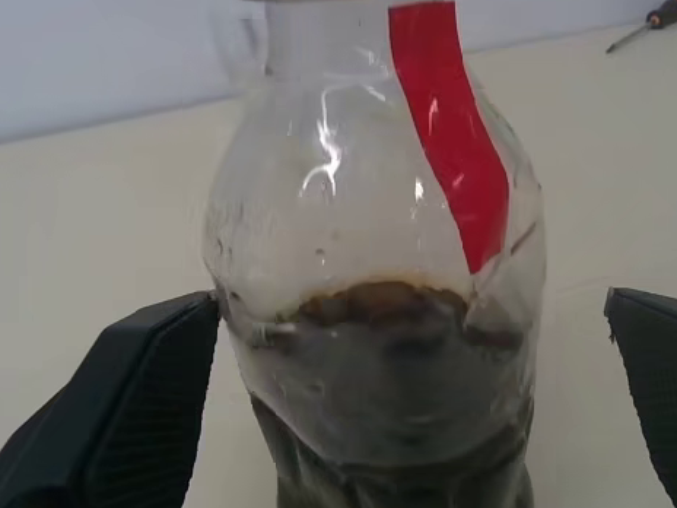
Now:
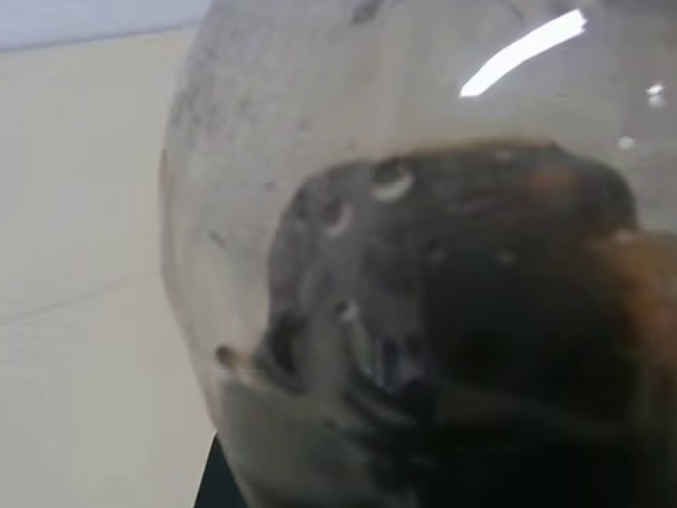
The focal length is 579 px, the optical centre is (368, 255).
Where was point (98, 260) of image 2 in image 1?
[596, 235]
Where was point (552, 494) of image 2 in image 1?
on the gripper
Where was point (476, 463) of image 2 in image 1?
on the gripper
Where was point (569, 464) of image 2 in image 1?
on the gripper
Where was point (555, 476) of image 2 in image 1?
on the gripper
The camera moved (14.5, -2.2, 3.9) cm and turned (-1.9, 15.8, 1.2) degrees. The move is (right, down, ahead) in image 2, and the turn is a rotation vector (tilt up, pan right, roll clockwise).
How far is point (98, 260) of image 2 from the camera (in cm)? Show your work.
Same point in image 1: (596, 235)
Lens distortion: small
Without the rotation = (596, 235) rotated by (1.9, -15.8, -1.2) degrees = (425, 215)
Parallax in x = 425 - 98 = 327 px
Pixels from centre = 425 - 368 = 57 px
Depth = (focal length · move right - pixels from centre · move ahead) / parallax = (579 · 14.5 - 57 · 3.9) / 327 = (8395.5 - 222.3) / 327 = 8173.2 / 327 = 25.0 cm
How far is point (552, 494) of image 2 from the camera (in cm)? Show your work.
Same point in image 1: it moves with the camera, so can't triangulate
Estimated depth ≈ 7.8 cm
